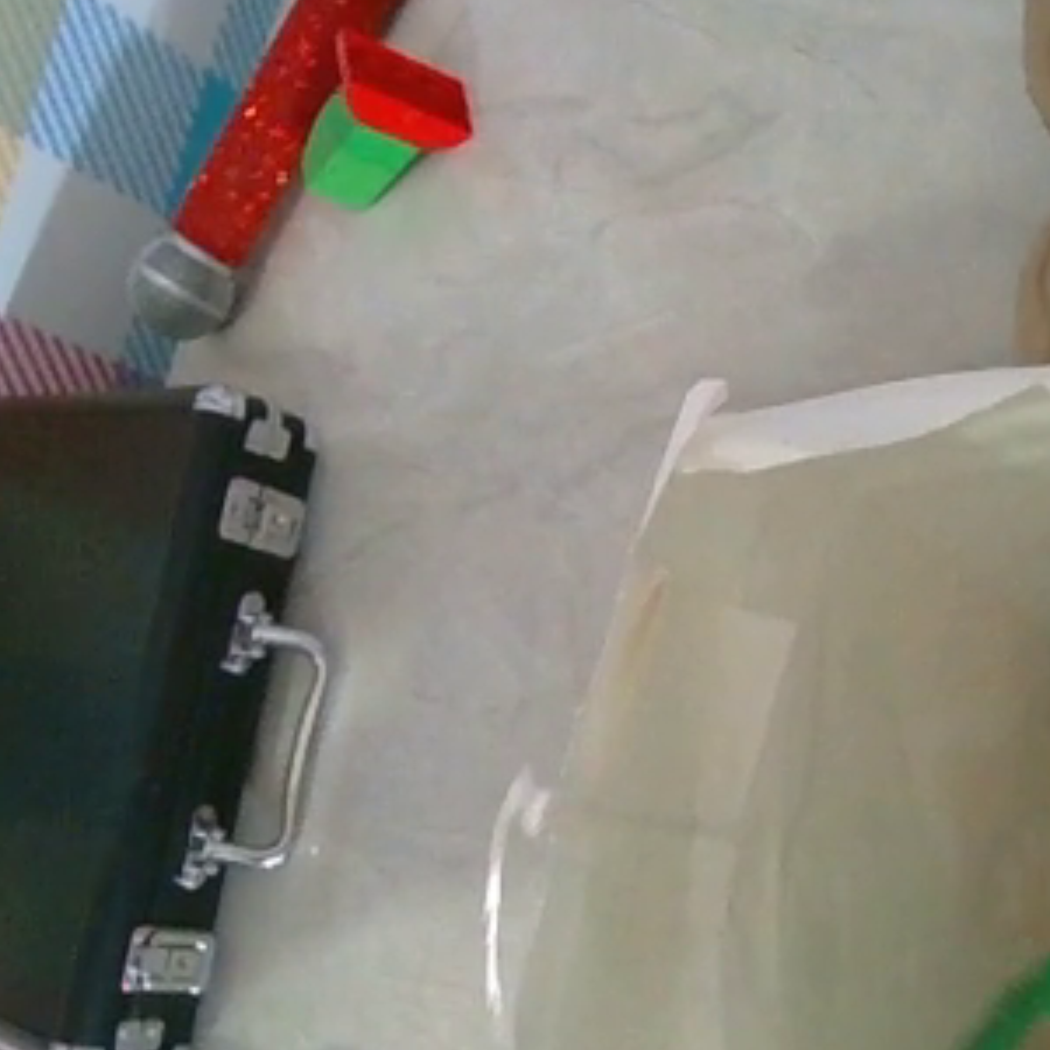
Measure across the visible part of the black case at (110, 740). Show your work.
Actual size ≈ 28.3 cm
Opposite edges: (35, 1042), (199, 386)
Size in the image = √((199 - 35)² + (1042 - 386)²) = 676 px
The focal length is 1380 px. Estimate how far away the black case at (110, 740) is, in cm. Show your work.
Distance from the camera = focal length · actual size / size in the image = 1380 · 28.3 / 676 = 57.8 cm
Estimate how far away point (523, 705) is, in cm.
54.3
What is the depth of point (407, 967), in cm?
55.0
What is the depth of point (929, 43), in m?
0.494
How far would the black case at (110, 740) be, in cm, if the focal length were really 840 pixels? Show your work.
Distance from the camera = focal length · actual size / size in the image = 840 · 28.3 / 676 = 35.2 cm
